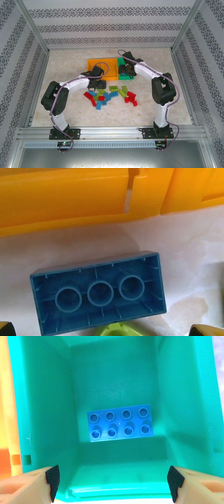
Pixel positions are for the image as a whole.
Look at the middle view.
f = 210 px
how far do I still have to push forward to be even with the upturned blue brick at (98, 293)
2.2 cm

